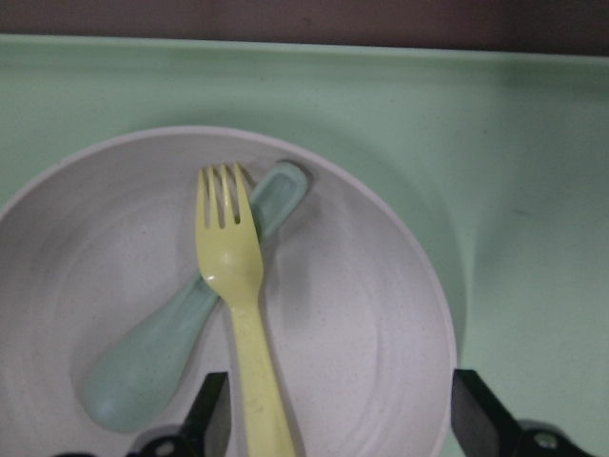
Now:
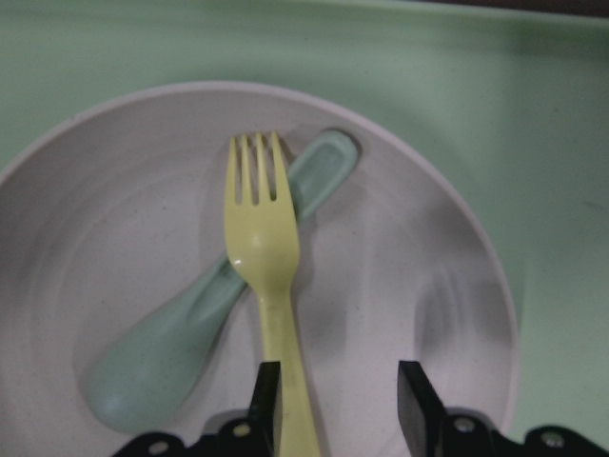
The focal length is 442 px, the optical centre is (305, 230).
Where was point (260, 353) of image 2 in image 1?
[234, 357]
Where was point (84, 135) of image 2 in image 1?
[69, 175]
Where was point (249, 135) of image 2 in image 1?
[215, 167]
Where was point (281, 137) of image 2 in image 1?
[243, 167]
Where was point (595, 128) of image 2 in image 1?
[519, 146]
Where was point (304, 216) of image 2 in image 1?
[266, 235]
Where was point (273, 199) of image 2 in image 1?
[237, 223]
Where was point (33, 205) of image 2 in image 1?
[28, 236]
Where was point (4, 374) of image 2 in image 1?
[8, 385]
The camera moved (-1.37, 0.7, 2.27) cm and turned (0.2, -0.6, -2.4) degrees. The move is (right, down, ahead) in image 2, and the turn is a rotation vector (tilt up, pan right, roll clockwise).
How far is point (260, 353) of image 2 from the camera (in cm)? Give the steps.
Same point in image 1: (234, 357)
Lens distortion: small
Without the rotation = (234, 357) rotated by (-0.2, 0.6, 2.4) degrees = (233, 355)
Disparity in x = 233 - 260 = -27 px
Pixels from centre = 233 - 305 = -72 px
Depth = (focal length * move right - pixels from centre * move ahead) / disparity = (442 * (-1.37) - (-72) * 2.27) / (-27) = (-605.54 - (-163.44)) / (-27) = -442.1 / (-27) = 16.4 cm
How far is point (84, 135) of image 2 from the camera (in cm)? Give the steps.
Same point in image 1: (69, 175)
Lens distortion: small
Without the rotation = (69, 175) rotated by (-0.2, 0.6, 2.4) degrees = (77, 167)
Disparity in y = 167 - 135 = 32 px
Pixels from centre = 167 - 230 = -63 px
Depth = (focal length * move down - pixels from centre * move ahead) / disparity = (442 * 0.7 - (-63) * 2.27) / 32 = (309.4 - (-143.01)) / 32 = 452.41 / 32 = 14.1 cm
